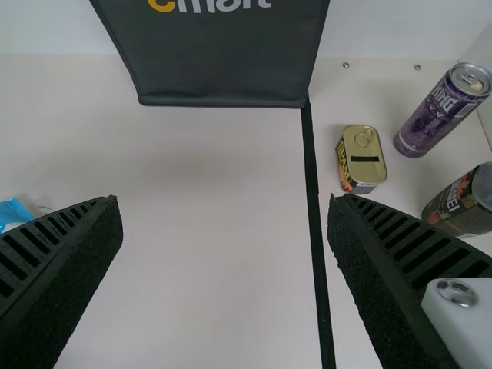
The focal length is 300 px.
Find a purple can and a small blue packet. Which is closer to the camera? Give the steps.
Purple can: at (463, 88), depth ≈ 37.2 cm
Small blue packet: at (14, 214), depth ≈ 43.7 cm
Depths: 37.2 < 43.7
Closer to the camera: purple can
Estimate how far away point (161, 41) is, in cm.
41.9
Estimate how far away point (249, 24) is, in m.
0.395
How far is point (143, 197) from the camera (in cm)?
46.4
